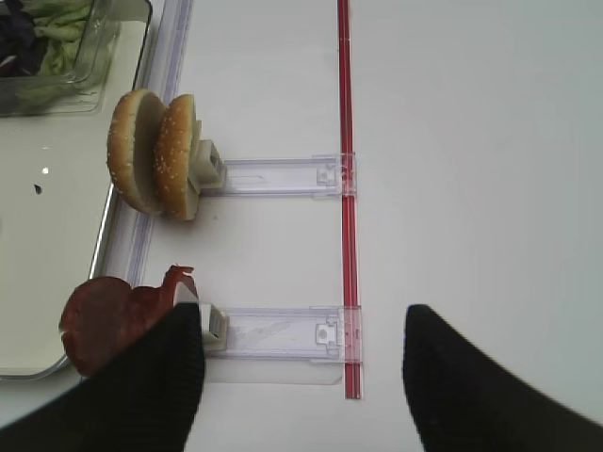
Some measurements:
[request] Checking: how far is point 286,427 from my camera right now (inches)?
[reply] approximately 11.7 inches
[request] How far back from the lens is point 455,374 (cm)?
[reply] approximately 8.5 centimeters
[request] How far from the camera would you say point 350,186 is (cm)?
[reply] approximately 37.5 centimeters
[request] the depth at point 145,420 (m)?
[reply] approximately 0.082 meters
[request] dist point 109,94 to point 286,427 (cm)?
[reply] approximately 33.0 centimeters
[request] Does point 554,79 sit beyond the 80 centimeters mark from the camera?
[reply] no
